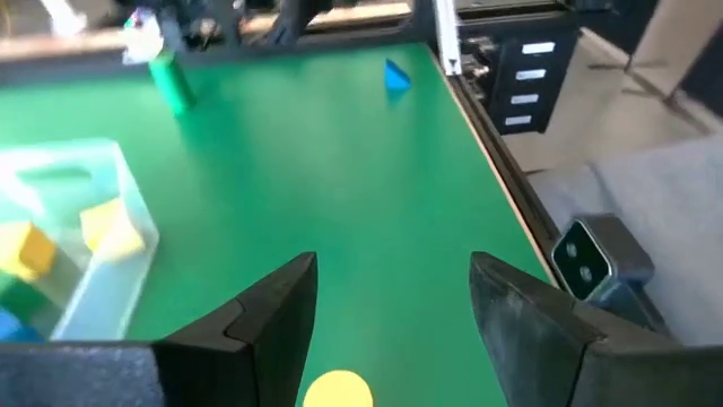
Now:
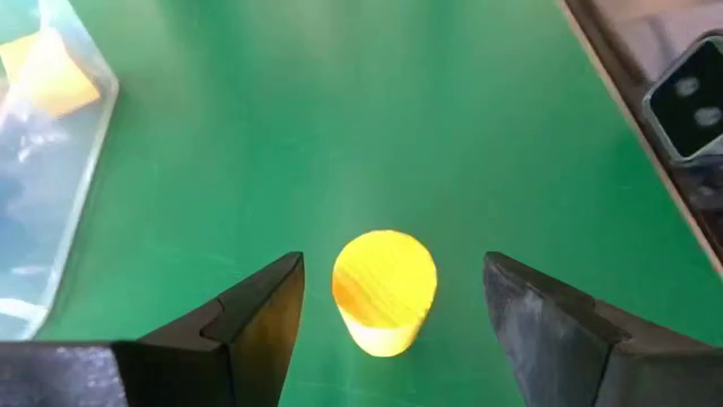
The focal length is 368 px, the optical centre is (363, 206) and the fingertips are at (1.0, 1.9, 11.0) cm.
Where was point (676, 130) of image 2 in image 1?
[571, 279]
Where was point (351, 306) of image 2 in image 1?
out of view
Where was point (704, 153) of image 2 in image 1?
[591, 299]
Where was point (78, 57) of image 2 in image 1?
[134, 218]
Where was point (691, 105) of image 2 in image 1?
[578, 263]
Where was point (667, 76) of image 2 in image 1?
[560, 239]
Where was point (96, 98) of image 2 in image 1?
[142, 249]
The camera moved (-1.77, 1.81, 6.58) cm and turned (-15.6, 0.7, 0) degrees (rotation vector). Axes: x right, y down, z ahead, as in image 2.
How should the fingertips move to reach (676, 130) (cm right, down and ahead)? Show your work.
In image 1: (571, 279)
Lens distortion: small
With the camera's turn undone = (571, 279) rotated by (15.6, -0.7, 0) degrees = (562, 178)
Parallax in x = 562 − 676 = -114 px
Pixels from centre = 562 − 363 = 199 px
Depth = (focal length × move right − pixels from centre × move ahead) ÷ parallax = (368 × (-1.77) − 199 × 6.58) ÷ (-114) = (-651.36 − 1309.42) ÷ (-114) = -1960.78 ÷ (-114) = 17.2 cm
Right of the camera ≈ 14.8 cm
Down from the camera ≈ -3.6 cm
Offset = (right, down, depth) − fingertips = (14.8, -3.6, 17.2) − (1.0, 1.9, 11.0) = (13.8, -5.5, 6.2) cm
Between the fingers? no
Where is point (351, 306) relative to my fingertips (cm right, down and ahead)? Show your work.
In image 1: out of view, so can't triangulate
Depth ≈ 9.5 cm
Right of the camera = (x − centre x) × depth ÷ focal length = (351 − 363) × 9.5 ÷ 368 = -0.3 cm
Down from the camera = (y − centre y) × depth ÷ focal length = (306 − 206) × 9.5 ÷ 368 = 2.6 cm
Offset = (right, down, depth) − fingertips = (-0.3, 2.6, 9.5) − (1.0, 1.9, 11.0) = (-1.3, 0.7, -1.5) cm
Between the fingers? yes
